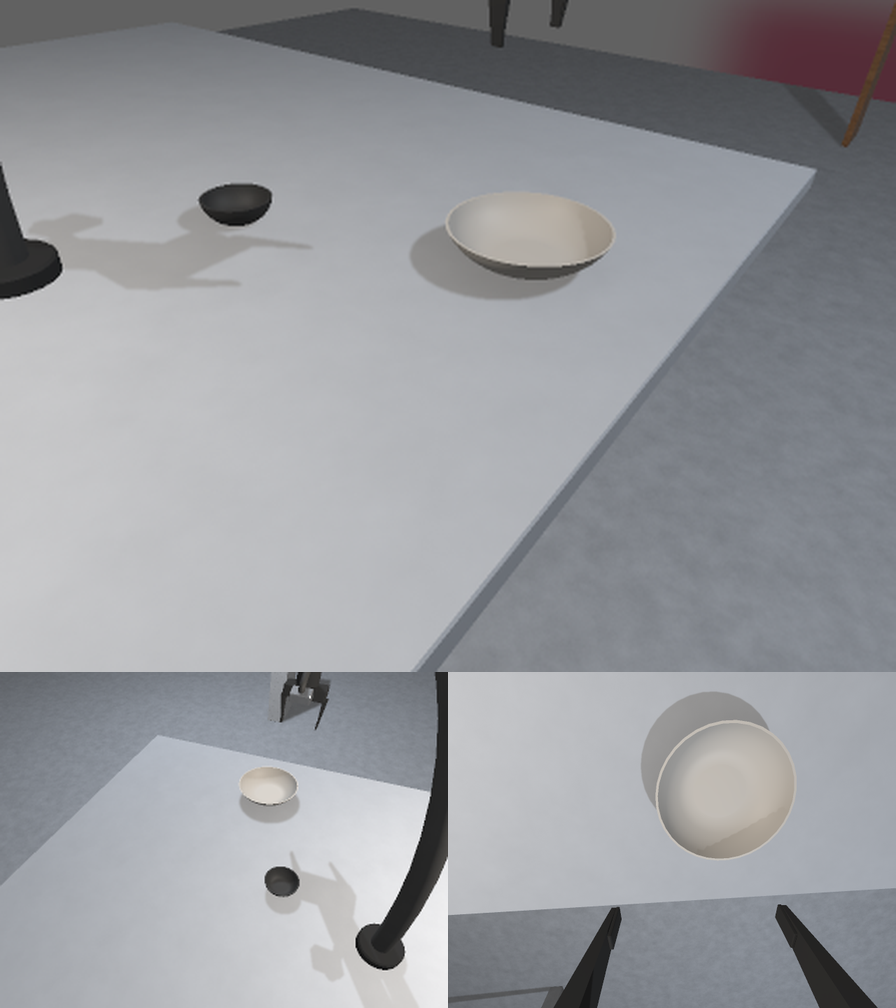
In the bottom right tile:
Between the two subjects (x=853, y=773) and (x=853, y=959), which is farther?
(x=853, y=959)

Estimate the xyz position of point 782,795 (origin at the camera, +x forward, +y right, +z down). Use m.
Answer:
(0.318, 0.146, -0.059)

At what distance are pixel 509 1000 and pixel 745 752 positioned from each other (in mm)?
2183

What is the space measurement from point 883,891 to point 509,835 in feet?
5.835

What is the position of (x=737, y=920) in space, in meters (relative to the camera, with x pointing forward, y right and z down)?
(1.416, 0.387, 0.474)

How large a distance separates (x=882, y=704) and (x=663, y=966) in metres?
1.634

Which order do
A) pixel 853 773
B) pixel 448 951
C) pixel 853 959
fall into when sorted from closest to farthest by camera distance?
pixel 853 773 → pixel 448 951 → pixel 853 959

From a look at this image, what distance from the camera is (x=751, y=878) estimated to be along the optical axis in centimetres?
40.2

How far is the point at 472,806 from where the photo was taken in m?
0.340

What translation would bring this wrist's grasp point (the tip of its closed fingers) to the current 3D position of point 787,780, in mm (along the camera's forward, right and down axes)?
(176, 133, -115)

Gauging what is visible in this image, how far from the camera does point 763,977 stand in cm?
162.4

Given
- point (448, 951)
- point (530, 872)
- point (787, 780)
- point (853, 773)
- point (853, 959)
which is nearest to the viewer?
point (787, 780)

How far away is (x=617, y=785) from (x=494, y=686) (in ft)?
0.585

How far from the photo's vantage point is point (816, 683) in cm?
29.1

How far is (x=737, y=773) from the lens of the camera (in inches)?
12.89

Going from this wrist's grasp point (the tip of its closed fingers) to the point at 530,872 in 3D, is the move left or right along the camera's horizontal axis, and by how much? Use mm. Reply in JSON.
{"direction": "left", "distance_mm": 242}

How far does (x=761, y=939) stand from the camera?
1481 mm

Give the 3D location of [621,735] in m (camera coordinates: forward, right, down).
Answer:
(0.308, -0.065, -0.135)

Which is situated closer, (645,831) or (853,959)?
(645,831)

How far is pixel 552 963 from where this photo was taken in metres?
1.519

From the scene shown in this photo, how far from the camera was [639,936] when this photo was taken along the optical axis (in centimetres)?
144.6

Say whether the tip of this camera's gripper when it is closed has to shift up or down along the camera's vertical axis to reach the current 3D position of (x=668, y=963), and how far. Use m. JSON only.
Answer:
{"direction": "down", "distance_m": 0.753}

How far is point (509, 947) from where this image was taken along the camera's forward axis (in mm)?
1455

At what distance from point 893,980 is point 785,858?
209.8 centimetres

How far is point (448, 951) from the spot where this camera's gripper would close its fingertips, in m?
2.010

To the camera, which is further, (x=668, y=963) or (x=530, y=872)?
(x=668, y=963)

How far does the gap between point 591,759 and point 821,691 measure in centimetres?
30.2
